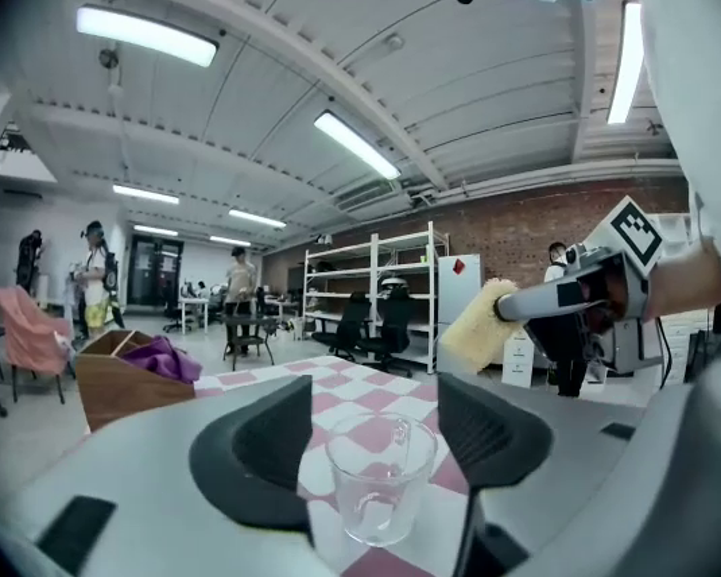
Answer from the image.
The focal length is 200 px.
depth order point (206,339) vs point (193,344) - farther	point (206,339)
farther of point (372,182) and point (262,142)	point (372,182)
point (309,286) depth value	4.77 m
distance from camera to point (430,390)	0.42 m
